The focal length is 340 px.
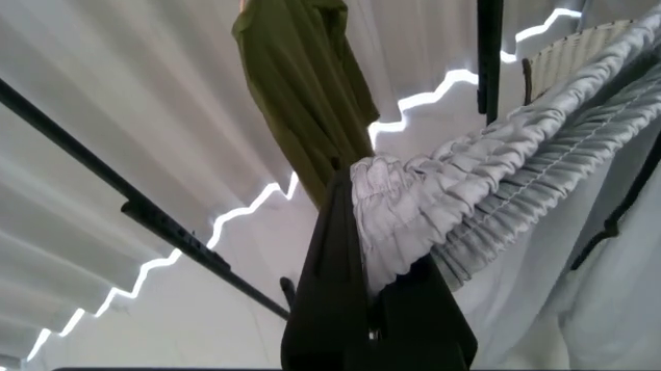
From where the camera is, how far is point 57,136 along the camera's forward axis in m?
0.45

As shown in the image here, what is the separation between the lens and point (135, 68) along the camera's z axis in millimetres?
959

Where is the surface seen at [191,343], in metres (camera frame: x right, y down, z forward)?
(-0.491, 0.557, 1.170)

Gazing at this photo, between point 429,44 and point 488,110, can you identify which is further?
point 429,44

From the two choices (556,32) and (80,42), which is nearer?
(80,42)

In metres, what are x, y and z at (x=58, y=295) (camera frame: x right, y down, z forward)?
(-1.060, 0.431, 1.287)

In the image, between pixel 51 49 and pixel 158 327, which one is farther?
pixel 158 327

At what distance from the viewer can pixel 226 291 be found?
1254 millimetres

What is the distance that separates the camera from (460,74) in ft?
4.96

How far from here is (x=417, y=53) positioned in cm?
135.7

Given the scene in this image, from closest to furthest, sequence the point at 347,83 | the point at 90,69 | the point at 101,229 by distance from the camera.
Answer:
the point at 347,83
the point at 90,69
the point at 101,229

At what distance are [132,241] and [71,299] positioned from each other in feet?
1.15

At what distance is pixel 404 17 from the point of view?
48.66 inches

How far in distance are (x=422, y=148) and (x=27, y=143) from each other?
130.6 centimetres

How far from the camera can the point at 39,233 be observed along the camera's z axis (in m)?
1.12

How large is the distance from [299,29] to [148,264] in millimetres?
1306

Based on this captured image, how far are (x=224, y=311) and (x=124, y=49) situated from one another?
2.957 ft

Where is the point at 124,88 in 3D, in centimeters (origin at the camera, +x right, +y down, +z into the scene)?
(-61.0, -28.7, 98.1)

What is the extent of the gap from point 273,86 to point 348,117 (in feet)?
0.64

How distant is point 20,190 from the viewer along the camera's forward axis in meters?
1.02

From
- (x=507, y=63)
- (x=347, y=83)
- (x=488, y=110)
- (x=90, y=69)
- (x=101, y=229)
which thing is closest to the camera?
(x=347, y=83)

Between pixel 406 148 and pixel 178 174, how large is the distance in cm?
89.1

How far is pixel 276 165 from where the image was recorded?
1.37m
